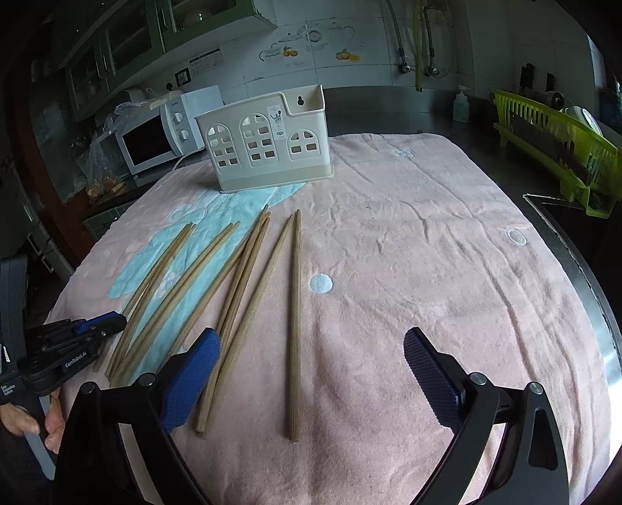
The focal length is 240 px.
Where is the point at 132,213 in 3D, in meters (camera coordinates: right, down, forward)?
(-0.411, -0.118, 0.434)

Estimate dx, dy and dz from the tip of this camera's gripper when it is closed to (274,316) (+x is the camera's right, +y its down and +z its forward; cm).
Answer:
(-3.0, 0.5, 5.7)

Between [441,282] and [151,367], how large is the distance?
0.26m

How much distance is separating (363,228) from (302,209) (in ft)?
0.28

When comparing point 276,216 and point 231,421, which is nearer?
point 231,421

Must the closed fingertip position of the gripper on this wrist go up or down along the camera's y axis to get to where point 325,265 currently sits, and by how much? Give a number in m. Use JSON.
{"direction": "up", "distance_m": 0.035}

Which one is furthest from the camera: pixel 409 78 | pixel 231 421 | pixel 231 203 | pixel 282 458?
pixel 409 78

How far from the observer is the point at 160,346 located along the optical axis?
17.8 cm

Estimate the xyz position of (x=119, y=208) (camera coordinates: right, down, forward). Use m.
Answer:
(-0.807, -0.237, 0.755)

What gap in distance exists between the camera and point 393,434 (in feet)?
0.36

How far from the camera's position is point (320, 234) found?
0.25 meters

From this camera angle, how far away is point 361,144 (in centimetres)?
45.3

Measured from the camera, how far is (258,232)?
10.54 inches

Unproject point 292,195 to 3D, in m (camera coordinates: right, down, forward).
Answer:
(-0.024, -0.095, 0.323)

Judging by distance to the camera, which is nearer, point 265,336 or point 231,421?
point 231,421

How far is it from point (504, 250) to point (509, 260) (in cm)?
1.4

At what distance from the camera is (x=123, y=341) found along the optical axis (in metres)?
0.18

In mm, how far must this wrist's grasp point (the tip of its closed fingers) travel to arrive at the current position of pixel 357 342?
46

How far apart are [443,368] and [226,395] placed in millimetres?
140

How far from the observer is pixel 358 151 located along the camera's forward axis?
42.4cm

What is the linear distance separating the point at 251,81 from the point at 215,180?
0.78 meters

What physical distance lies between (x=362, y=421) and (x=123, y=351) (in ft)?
0.75

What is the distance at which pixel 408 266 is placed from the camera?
0.652 ft

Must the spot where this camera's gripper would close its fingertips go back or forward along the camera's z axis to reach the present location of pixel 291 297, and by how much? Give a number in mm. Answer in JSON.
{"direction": "forward", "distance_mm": 68}

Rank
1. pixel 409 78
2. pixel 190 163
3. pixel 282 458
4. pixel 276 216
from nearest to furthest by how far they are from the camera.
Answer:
pixel 282 458
pixel 276 216
pixel 190 163
pixel 409 78

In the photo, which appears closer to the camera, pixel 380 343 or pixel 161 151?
pixel 380 343

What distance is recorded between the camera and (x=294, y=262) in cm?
22.1
